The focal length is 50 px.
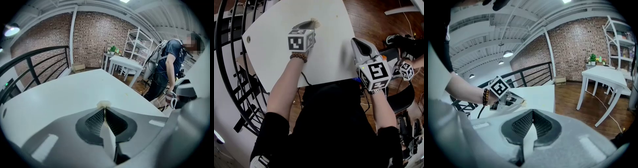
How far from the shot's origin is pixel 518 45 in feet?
10.756

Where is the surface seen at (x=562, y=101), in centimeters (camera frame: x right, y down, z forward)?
(75.0, 42.1, 111.4)

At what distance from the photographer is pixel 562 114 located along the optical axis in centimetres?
81.8

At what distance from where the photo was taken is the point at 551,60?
201.6 cm

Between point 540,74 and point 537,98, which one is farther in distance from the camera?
point 540,74

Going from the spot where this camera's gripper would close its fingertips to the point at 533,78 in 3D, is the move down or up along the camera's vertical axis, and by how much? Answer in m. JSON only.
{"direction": "up", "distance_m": 0.255}

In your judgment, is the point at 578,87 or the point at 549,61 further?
the point at 549,61

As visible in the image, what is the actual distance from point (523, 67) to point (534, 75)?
53.74 inches

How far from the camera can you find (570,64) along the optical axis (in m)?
1.483

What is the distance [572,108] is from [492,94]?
1.296m

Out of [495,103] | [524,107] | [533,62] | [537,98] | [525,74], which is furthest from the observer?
[525,74]

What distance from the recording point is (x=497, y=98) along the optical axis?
0.184 m

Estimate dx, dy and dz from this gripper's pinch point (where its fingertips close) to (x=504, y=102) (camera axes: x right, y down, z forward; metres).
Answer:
(-0.122, 0.026, 0.090)

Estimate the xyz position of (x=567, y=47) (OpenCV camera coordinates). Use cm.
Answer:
(118.1, -131.2, 128.3)

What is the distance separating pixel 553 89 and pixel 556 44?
2.100m

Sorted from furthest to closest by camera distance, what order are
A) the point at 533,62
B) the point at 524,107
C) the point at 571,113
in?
the point at 533,62 > the point at 571,113 > the point at 524,107

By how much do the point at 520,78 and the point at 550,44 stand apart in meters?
1.827

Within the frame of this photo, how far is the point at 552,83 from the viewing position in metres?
2.170

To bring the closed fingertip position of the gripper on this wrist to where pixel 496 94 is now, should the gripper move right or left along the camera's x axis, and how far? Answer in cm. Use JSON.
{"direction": "left", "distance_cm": 13.6}

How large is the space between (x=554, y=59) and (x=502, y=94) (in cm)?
227.6

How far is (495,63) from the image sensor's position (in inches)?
182.28

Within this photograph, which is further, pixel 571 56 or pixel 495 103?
pixel 571 56

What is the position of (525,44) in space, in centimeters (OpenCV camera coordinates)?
(-51.7, -264.9, 269.0)

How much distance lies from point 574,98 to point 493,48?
544.4 centimetres

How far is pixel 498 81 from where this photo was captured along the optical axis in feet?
0.562

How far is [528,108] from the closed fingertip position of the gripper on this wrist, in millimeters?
160

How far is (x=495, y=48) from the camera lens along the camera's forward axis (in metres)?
2.866
